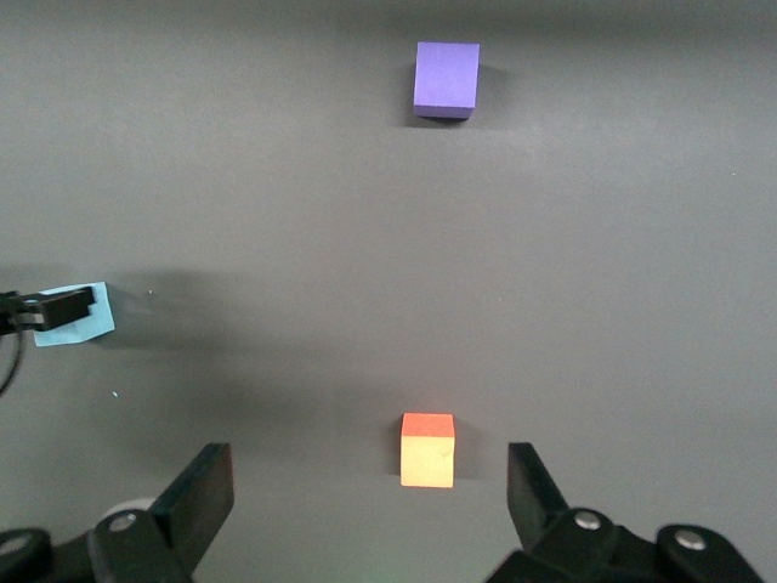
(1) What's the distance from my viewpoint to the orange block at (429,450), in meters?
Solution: 0.528 meters.
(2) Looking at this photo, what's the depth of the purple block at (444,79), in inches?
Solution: 18.2 inches.
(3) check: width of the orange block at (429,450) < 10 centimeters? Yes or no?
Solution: Yes.
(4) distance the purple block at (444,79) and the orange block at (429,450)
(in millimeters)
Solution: 393 millimeters.
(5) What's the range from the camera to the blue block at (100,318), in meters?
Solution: 0.575 meters.
